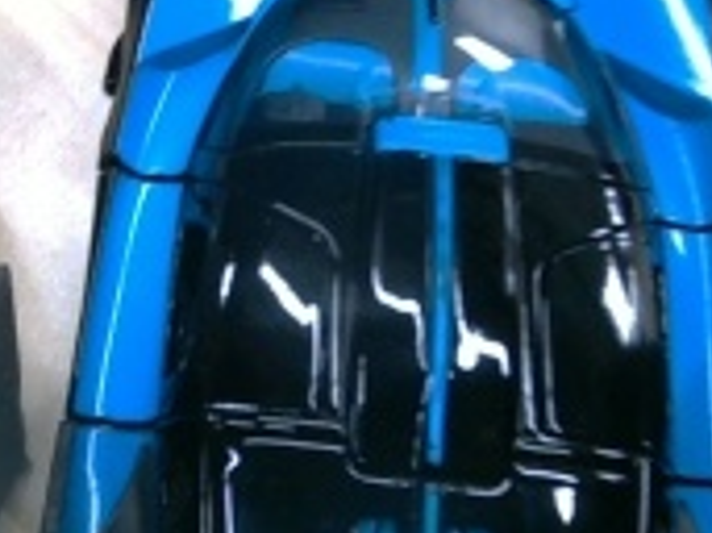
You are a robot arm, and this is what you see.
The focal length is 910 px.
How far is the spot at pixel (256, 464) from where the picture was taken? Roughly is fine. Roughly 6 cm from the viewpoint.
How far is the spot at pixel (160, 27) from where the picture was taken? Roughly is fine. Roughly 10 cm from the viewpoint.
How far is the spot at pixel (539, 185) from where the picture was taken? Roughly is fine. Roughly 7 cm from the viewpoint.
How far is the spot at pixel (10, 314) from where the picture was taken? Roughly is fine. Roughly 9 cm from the viewpoint.
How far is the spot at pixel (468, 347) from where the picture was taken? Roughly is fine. Roughly 7 cm from the viewpoint.
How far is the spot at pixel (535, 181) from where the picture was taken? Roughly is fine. Roughly 7 cm from the viewpoint.
